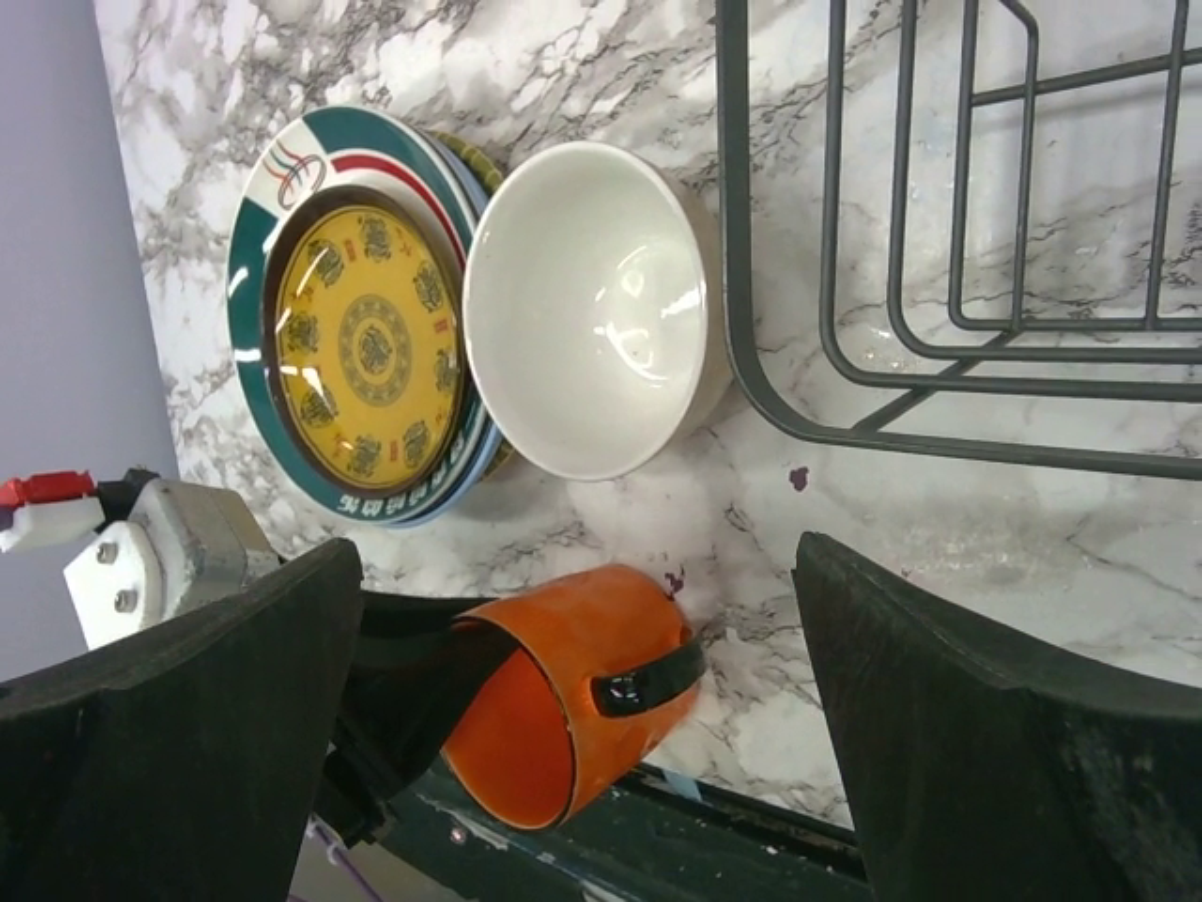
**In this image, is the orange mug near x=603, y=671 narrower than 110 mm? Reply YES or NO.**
YES

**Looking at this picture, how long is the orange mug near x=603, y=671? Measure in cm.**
The estimate for the length of the orange mug near x=603, y=671 is 11.5 cm.

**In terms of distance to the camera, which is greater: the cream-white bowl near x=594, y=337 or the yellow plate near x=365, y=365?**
Between the cream-white bowl near x=594, y=337 and the yellow plate near x=365, y=365, the object deeper in the scene is the yellow plate.

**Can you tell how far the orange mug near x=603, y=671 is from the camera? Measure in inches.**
From the lens, the orange mug near x=603, y=671 is about 10.6 in away.

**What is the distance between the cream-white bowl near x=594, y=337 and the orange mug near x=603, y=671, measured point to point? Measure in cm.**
The segment joining the cream-white bowl near x=594, y=337 and the orange mug near x=603, y=671 has a length of 13.7 cm.

